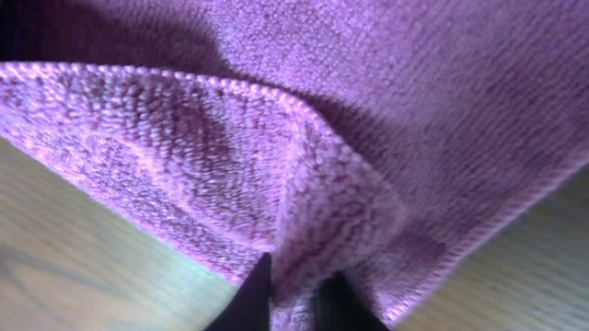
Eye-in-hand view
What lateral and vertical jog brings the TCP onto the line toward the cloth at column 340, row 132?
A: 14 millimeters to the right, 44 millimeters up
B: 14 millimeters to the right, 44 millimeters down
A
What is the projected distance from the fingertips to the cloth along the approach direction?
9 millimeters
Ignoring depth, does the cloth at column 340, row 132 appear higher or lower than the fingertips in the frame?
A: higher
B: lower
A
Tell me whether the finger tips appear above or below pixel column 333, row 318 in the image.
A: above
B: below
A
